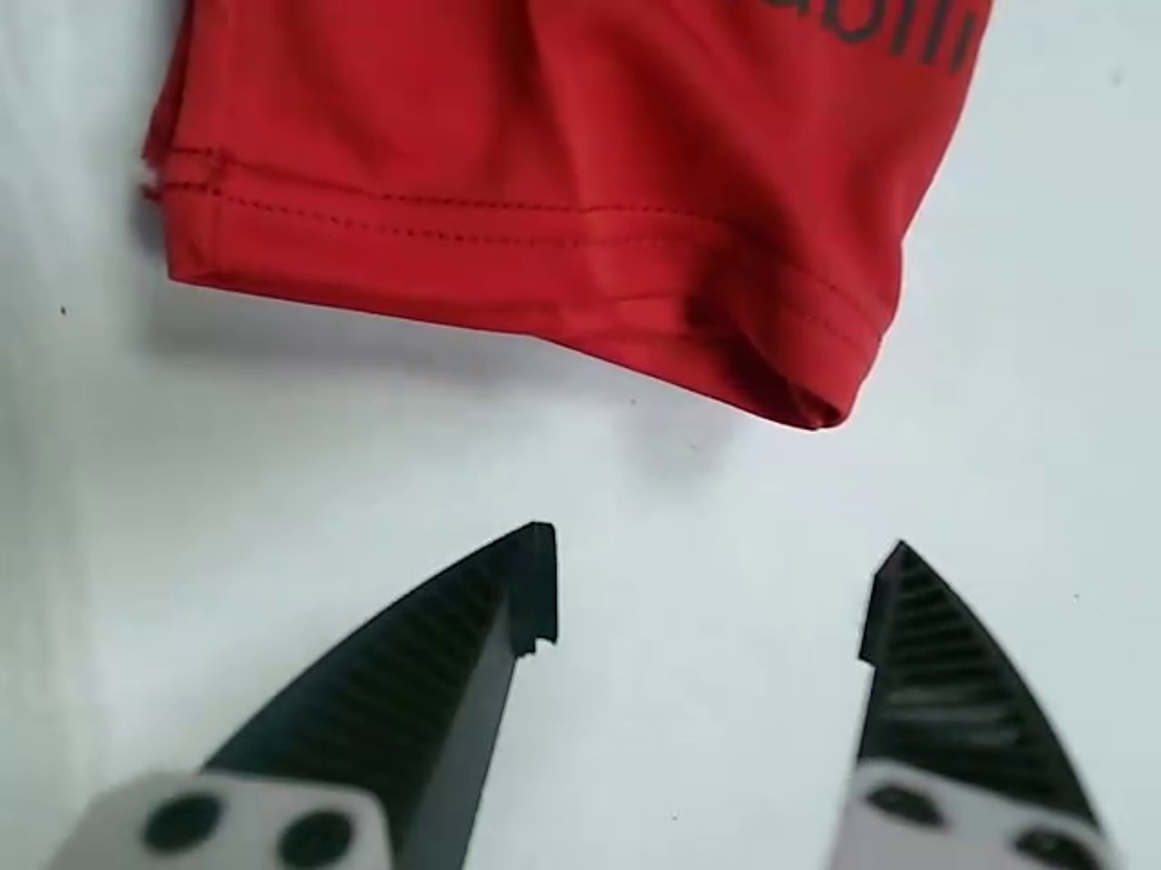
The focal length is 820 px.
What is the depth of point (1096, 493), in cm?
21.7
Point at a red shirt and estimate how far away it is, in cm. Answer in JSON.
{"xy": [545, 127], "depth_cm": 13.4}
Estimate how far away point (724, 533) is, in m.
0.190
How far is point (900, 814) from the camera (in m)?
0.074
